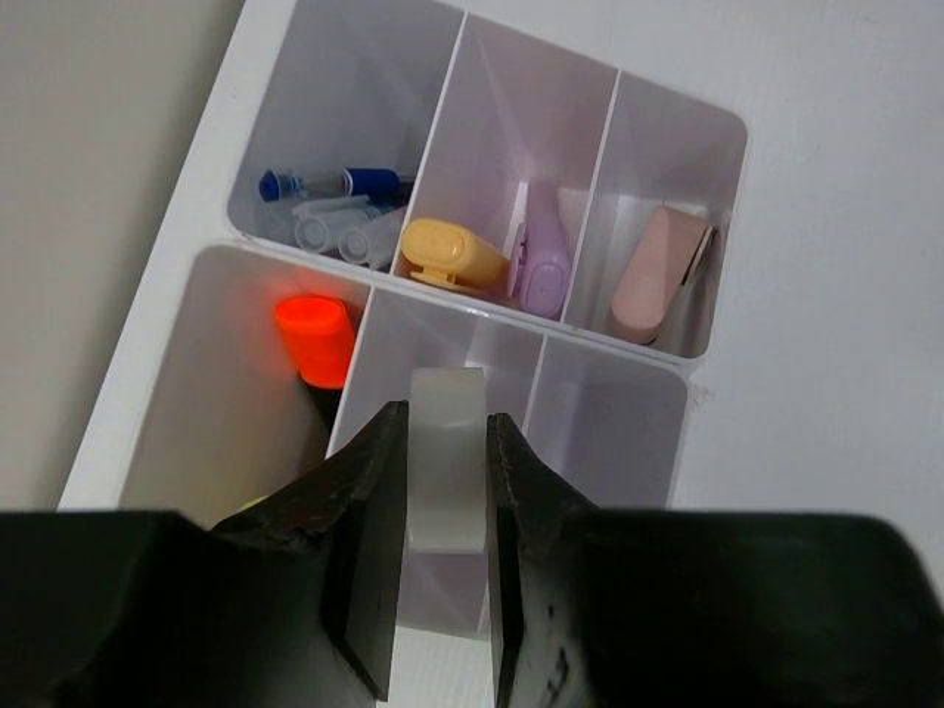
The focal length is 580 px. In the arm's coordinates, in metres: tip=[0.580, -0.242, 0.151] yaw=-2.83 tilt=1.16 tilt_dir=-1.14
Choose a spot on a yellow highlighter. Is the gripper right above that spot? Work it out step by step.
Yellow highlighter: at (444, 251)
Where the gripper would land: (448, 424)
Offset right in the picture ≈ -0.003 m
Offset up in the picture ≈ 0.049 m
Picture right, in the arm's axes = (cos(yaw), sin(yaw)) = (cos(-2.83), sin(-2.83)) = (-0.952, -0.307)
Picture up, in the arm's axes = (-sin(yaw), cos(yaw)) = (0.307, -0.952)
Move = offset right * picture right + offset up * picture up = -0.003 * (-0.952, -0.307) + 0.049 * (0.307, -0.952) = (0.018, -0.046) m
Target = tip + move = (0.580, -0.242) + (0.018, -0.046) = (0.598, -0.288) m
Distance to move = sqrt(0.018^2 + (-0.046)^2) = 0.049 m
Lined up (within 0.02 m)? 0.049 >= 0.02, so no
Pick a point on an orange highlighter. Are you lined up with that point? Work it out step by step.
Orange highlighter: at (313, 332)
Where the gripper would land: (448, 424)
Offset right in the picture ≈ -0.060 m
Offset up in the picture ≈ 0.037 m
Picture right, in the arm's axes = (cos(yaw), sin(yaw)) = (cos(-2.83), sin(-2.83)) = (-0.952, -0.307)
Picture up, in the arm's axes = (-sin(yaw), cos(yaw)) = (0.307, -0.952)
Move = offset right * picture right + offset up * picture up = -0.060 * (-0.952, -0.307) + 0.037 * (0.307, -0.952) = (0.068, -0.017) m
Target = tip + move = (0.580, -0.242) + (0.068, -0.017) = (0.648, -0.259) m
Distance to move = sqrt(0.068^2 + (-0.017)^2) = 0.070 m
Lined up (within 0.02 m)? 0.070 >= 0.02, so no
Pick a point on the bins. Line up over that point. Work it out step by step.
Bins: at (649, 140)
Where the gripper would land: (448, 424)
Offset right in the picture ≈ 0.059 m
Offset up in the picture ≈ 0.118 m
Picture right, in the arm's axes = (cos(yaw), sin(yaw)) = (cos(-2.83), sin(-2.83)) = (-0.952, -0.307)
Picture up, in the arm's axes = (-sin(yaw), cos(yaw)) = (0.307, -0.952)
Move = offset right * picture right + offset up * picture up = 0.059 * (-0.952, -0.307) + 0.118 * (0.307, -0.952) = (-0.020, -0.130) m
Target = tip + move = (0.580, -0.242) + (-0.020, -0.130) = (0.560, -0.372) m
Distance to move = sqrt((-0.020)^2 + (-0.130)^2) = 0.132 m
Already lined up (within 0.02 m)? 0.132 >= 0.02, so no
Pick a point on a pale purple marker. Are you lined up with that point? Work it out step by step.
Pale purple marker: at (545, 266)
Where the gripper would land: (448, 424)
Offset right in the picture ≈ 0.023 m
Offset up in the picture ≈ 0.051 m
Picture right, in the arm's axes = (cos(yaw), sin(yaw)) = (cos(-2.83), sin(-2.83)) = (-0.952, -0.307)
Picture up, in the arm's axes = (-sin(yaw), cos(yaw)) = (0.307, -0.952)
Move = offset right * picture right + offset up * picture up = 0.023 * (-0.952, -0.307) + 0.051 * (0.307, -0.952) = (-0.006, -0.056) m
Target = tip + move = (0.580, -0.242) + (-0.006, -0.056) = (0.574, -0.298) m
Distance to move = sqrt((-0.006)^2 + (-0.056)^2) = 0.056 m
Lined up (within 0.02 m)? 0.056 >= 0.02, so no
